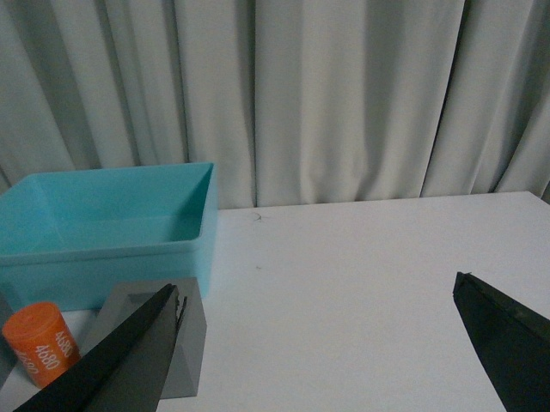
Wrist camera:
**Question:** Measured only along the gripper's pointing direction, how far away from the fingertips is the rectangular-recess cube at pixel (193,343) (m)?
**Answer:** Something like 0.154 meters.

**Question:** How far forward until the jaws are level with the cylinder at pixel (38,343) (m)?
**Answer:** 0.135 meters ahead.

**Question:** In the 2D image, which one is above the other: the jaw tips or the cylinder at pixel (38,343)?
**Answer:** The jaw tips appear above the cylinder at pixel (38,343) in the 2D image.

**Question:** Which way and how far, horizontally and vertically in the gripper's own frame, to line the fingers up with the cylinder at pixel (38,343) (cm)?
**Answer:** It's 23.1 centimeters left and 19.8 centimeters down in the gripper's frame.

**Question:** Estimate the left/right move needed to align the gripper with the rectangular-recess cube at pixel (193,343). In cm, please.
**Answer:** Maybe 9.1 centimeters left.

